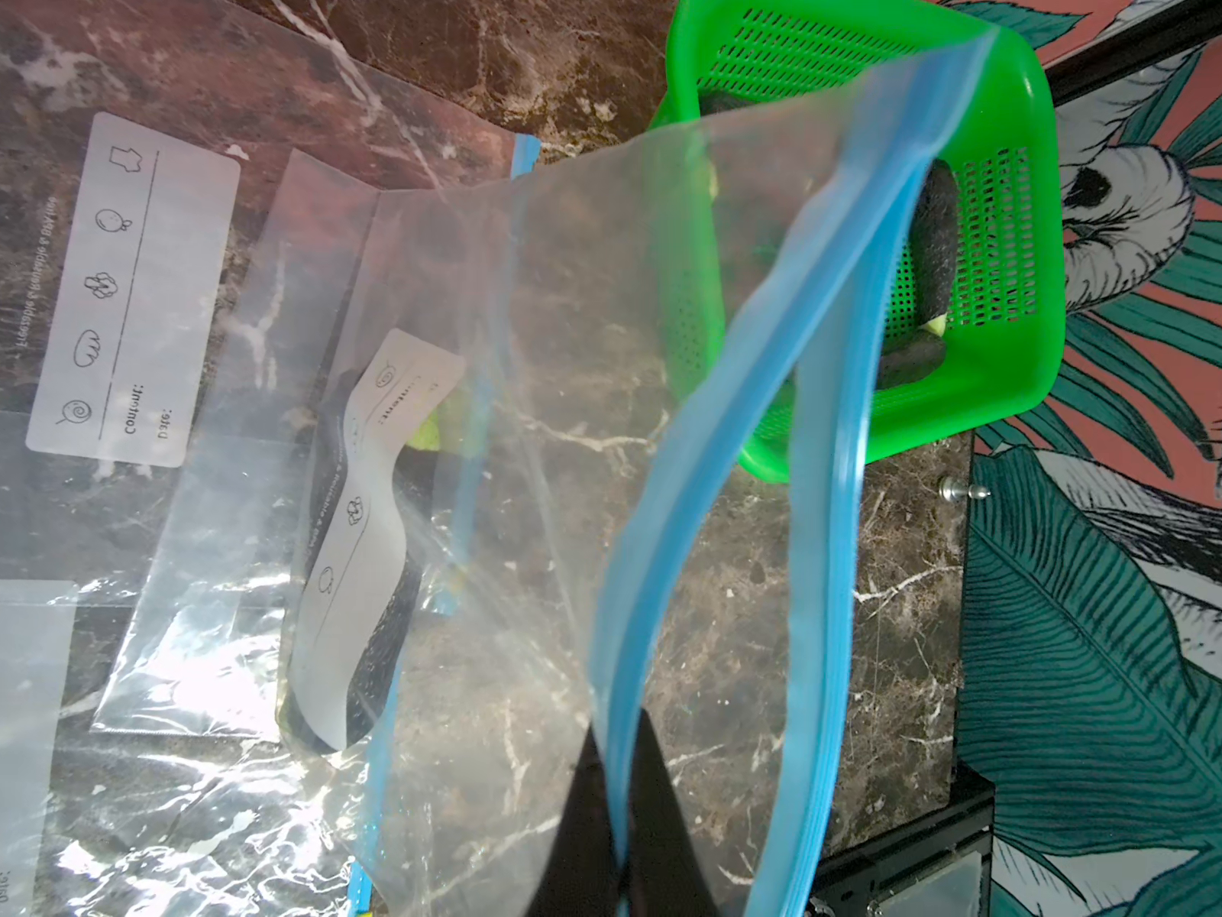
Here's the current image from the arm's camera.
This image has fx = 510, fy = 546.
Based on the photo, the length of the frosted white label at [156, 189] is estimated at 13.9 cm.
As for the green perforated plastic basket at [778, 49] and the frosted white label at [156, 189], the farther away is the green perforated plastic basket.
